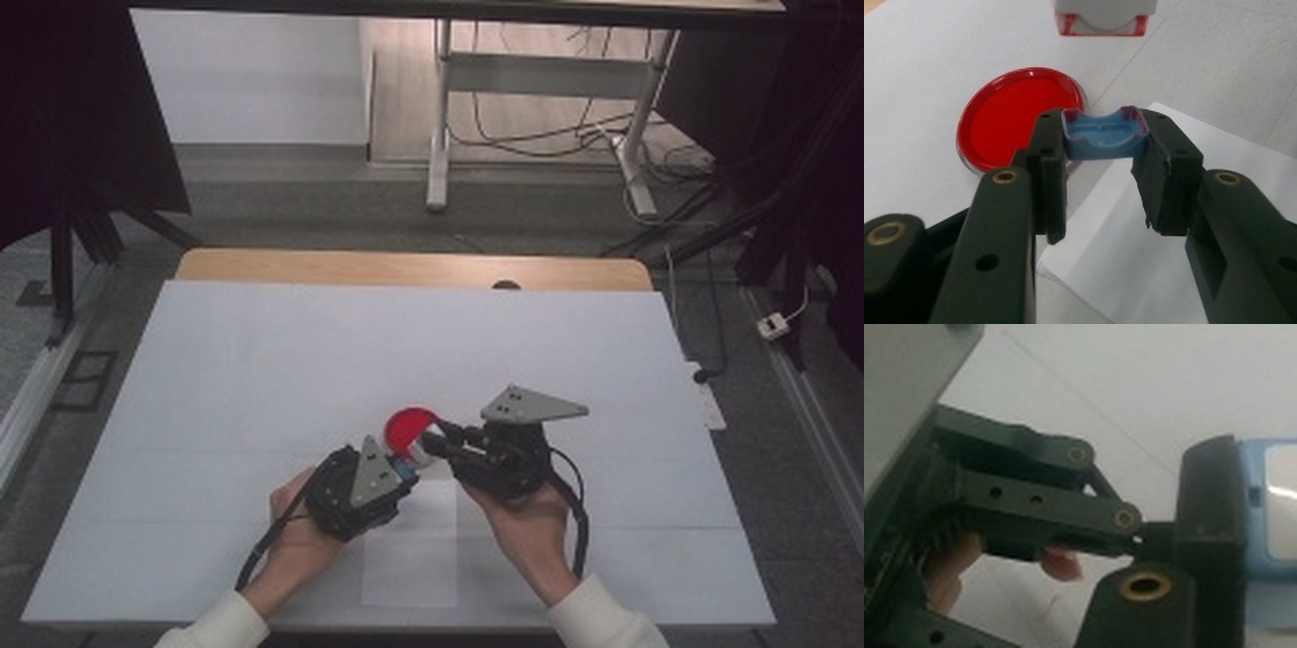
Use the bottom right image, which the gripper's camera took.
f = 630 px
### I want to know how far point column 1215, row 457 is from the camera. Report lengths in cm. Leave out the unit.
9.2

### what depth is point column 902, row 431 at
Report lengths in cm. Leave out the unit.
11.4

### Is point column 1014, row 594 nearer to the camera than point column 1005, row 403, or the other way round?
point column 1014, row 594

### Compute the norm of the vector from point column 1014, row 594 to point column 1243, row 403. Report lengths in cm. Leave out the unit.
14.7

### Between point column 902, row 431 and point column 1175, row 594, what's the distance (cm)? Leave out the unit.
6.4

